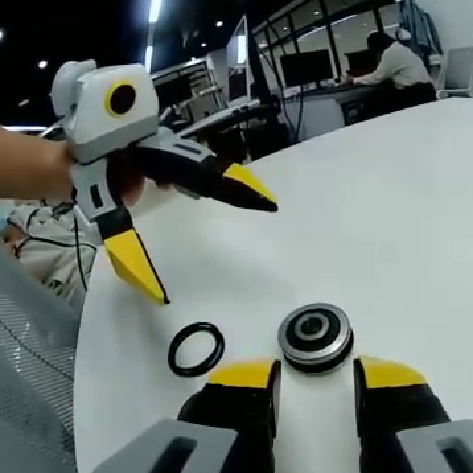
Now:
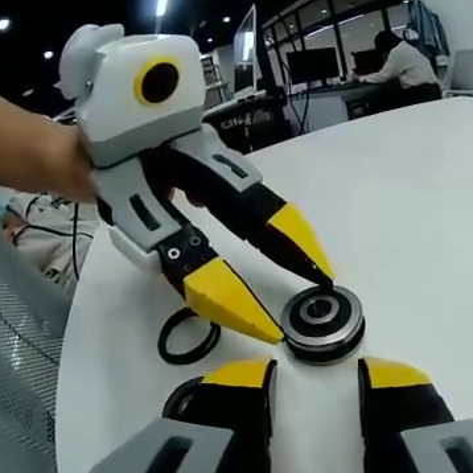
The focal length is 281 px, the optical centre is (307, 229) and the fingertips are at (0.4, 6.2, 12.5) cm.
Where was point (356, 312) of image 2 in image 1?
[344, 328]
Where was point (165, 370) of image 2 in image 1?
[176, 382]
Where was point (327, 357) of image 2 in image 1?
[320, 368]
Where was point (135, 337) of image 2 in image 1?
[147, 349]
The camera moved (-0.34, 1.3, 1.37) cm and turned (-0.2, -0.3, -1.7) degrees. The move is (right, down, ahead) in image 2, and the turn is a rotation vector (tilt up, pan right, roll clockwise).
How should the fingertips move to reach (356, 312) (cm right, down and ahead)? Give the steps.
Same point in image 1: (344, 328)
Lens distortion: too large to triangulate
Depth by eye: about 13.1 cm
Right of the camera: about 2.4 cm
Down from the camera: about 4.1 cm
Offset = (right, down, depth) - fingertips = (2.4, 4.1, 13.1) - (0.4, 6.2, 12.5) = (2.0, -2.1, 0.6) cm
Would the fingertips close on that exact spot? no
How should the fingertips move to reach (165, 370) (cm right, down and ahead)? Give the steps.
Same point in image 1: (176, 382)
Lens distortion: too large to triangulate
Depth by eye: about 13.6 cm
Right of the camera: about -8.4 cm
Down from the camera: about 8.4 cm
Offset = (right, down, depth) - fingertips = (-8.4, 8.4, 13.6) - (0.4, 6.2, 12.5) = (-8.8, 2.2, 1.1) cm
Would the fingertips close on that exact spot? no
